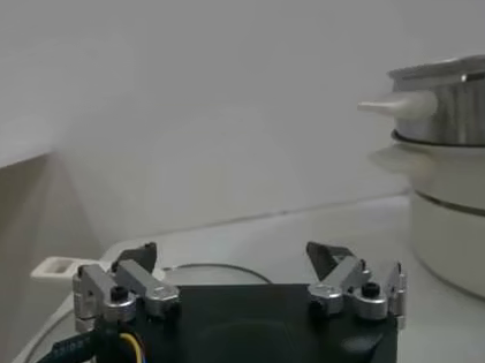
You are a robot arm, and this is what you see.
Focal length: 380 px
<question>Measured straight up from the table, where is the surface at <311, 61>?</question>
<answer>260 mm</answer>
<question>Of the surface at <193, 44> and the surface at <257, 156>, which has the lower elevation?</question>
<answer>the surface at <257, 156></answer>
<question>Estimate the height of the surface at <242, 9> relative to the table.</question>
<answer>368 mm</answer>
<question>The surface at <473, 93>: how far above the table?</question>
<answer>191 mm</answer>
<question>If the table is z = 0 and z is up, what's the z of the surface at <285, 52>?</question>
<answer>283 mm</answer>
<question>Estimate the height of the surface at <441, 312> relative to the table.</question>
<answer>0 mm</answer>
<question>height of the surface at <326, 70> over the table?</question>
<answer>241 mm</answer>
